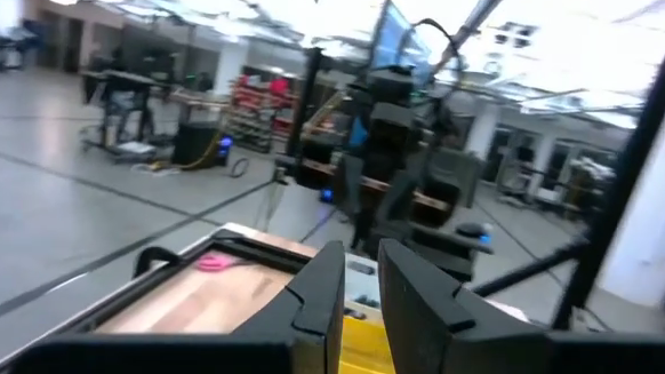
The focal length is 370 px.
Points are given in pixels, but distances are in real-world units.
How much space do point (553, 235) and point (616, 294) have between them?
104.4 cm

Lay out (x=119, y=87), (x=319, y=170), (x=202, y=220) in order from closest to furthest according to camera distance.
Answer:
(x=319, y=170)
(x=202, y=220)
(x=119, y=87)

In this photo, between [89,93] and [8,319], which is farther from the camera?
[89,93]

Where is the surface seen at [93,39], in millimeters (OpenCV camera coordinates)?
(-3338, -2055, 5077)

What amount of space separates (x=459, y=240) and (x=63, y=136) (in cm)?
494.5

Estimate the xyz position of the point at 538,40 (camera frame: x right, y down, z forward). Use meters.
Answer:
(2.468, -1.751, 4.437)

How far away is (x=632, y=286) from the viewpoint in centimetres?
337.8

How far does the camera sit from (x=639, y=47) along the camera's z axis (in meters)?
4.240

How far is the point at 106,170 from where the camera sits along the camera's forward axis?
143.64 inches

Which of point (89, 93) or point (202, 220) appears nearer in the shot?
point (202, 220)

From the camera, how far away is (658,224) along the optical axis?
324.9cm

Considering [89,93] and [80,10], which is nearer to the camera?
[89,93]

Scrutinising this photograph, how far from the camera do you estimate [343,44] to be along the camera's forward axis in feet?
14.941

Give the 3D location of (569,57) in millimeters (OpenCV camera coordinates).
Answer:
(2839, -1547, 4439)

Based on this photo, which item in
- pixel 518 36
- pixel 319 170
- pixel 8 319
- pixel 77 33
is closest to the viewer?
pixel 319 170

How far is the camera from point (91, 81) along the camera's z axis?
3.879 m

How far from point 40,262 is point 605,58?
224.79 inches

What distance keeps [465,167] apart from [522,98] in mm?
3398

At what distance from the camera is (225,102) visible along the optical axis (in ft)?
15.991

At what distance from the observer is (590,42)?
4.343 metres

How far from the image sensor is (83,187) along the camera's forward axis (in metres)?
3.131

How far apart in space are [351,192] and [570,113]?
17.305 feet

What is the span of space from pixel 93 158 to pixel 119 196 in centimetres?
114.8
